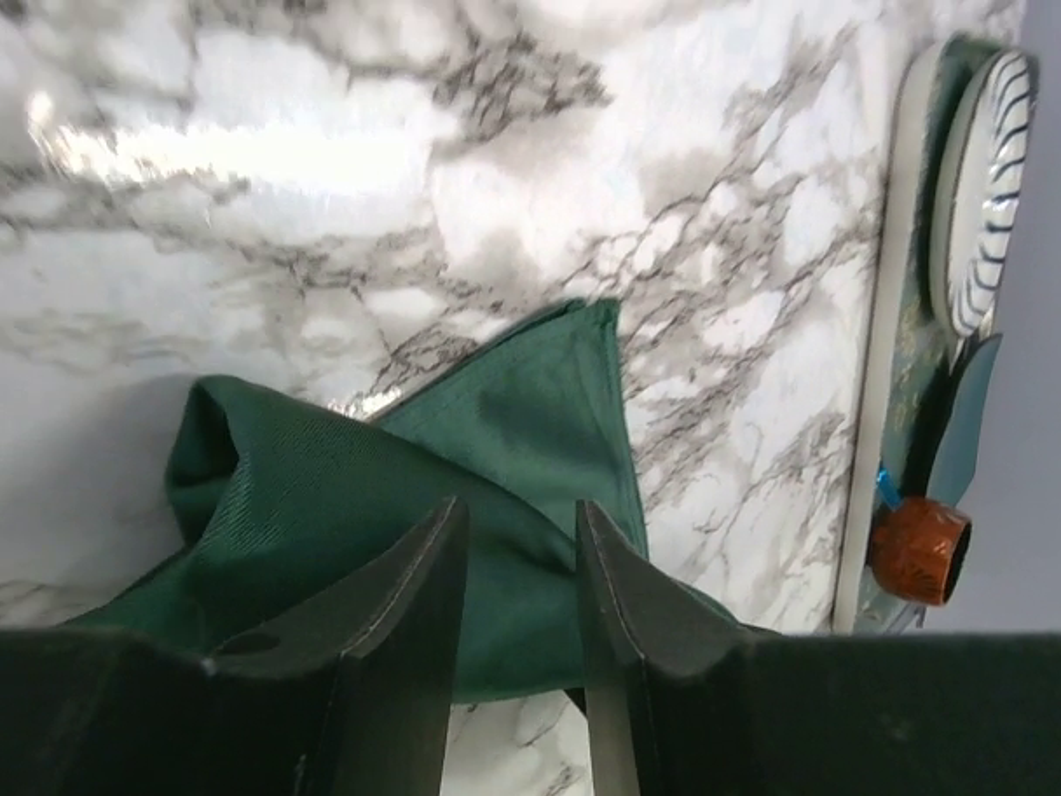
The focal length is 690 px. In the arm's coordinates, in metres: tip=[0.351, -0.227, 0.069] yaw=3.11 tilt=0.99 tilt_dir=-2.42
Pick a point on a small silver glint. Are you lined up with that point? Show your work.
Small silver glint: at (358, 405)
Where the gripper would land if it went straight down: (408, 473)
Gap right in the image ≈ -0.007 m
Gap up in the image ≈ 0.017 m
Image right, in the arm's axes = (cos(yaw), sin(yaw)) = (cos(3.11), sin(3.11)) = (-1.000, 0.032)
Image up, in the arm's axes = (-sin(yaw), cos(yaw)) = (-0.032, -1.000)
Move = gap right × image right + gap up × image up = -0.007 × (-1.000, 0.032) + 0.017 × (-0.032, -1.000) = (0.006, -0.017) m
Goal = tip + move = (0.351, -0.227) + (0.006, -0.017) = (0.357, -0.244) m
Distance to move = √(0.006² + (-0.017)²) = 0.018 m
Lined up (within 0.02 m)? 0.018 < 0.02, so yes
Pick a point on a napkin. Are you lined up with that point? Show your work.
Napkin: at (492, 437)
Where the gripper would land if it went straight down: (408, 473)
Gap right in the image ≈ 0.035 m
Gap up in the image ≈ 0.000 m
Image right, in the arm's axes = (cos(yaw), sin(yaw)) = (cos(3.11), sin(3.11)) = (-1.000, 0.032)
Image up, in the arm's axes = (-sin(yaw), cos(yaw)) = (-0.032, -1.000)
Move = gap right × image right + gap up × image up = 0.035 × (-1.000, 0.032) + 0.000 × (-0.032, -1.000) = (-0.035, 0.001) m
Goal = tip + move = (0.351, -0.227) + (-0.035, 0.001) = (0.316, -0.226) m
Distance to move = √((-0.035)² + 0.001²) = 0.035 m
Lined up (within 0.02 m)? 0.035 ≥ 0.02, so no
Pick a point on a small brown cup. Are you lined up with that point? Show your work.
Small brown cup: at (920, 550)
Where the gripper would land if it went straight down: (408, 473)
Gap right in the image ≈ 0.417 m
Gap up in the image ≈ -0.160 m
Image right, in the arm's axes = (cos(yaw), sin(yaw)) = (cos(3.11), sin(3.11)) = (-1.000, 0.032)
Image up, in the arm's axes = (-sin(yaw), cos(yaw)) = (-0.032, -1.000)
Move = gap right × image right + gap up × image up = 0.417 × (-1.000, 0.032) + (-0.160) × (-0.032, -1.000) = (-0.412, 0.173) m
Goal = tip + move = (0.351, -0.227) + (-0.412, 0.173) = (-0.061, -0.054) m
Distance to move = √((-0.412)² + 0.173²) = 0.447 m
Lined up (within 0.02 m)? 0.447 ≥ 0.02, so no
